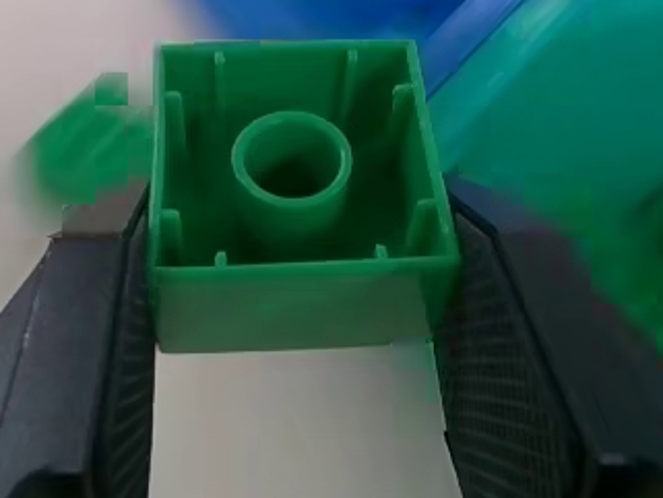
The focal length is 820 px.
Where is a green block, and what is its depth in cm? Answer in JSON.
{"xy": [257, 267], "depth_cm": 8.0}
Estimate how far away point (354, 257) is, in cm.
9.6
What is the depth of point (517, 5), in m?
0.162
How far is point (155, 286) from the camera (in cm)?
8.0
